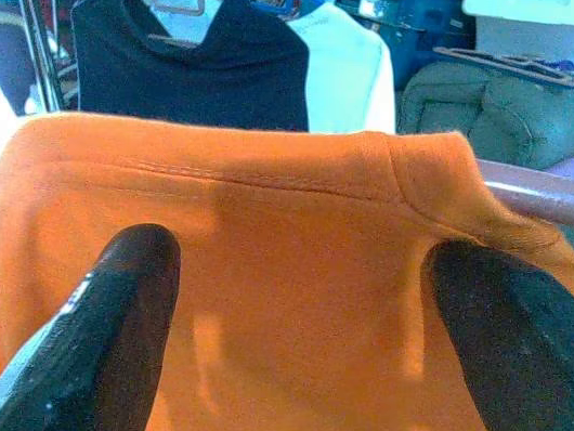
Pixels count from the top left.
less depth (the cloth seen at column 288, row 278 vs the spot at column 538, row 2) = cloth seen at column 288, row 278
the spot at column 179, row 177 camera depth (centimetres) = 11
the spot at column 566, row 134 distance from the cloth seen at column 288, row 278 (centimetres) = 100
farther from viewpoint the spot at column 294, row 37 vs the spot at column 124, row 196 = spot at column 294, row 37
more distant of the spot at column 566, row 134 / the spot at column 349, row 320 = spot at column 566, row 134
the spot at column 401, row 207 observed depth (centimetres) = 9
distance from the spot at column 124, row 196 to the spot at column 349, row 320 (centimetres) = 7
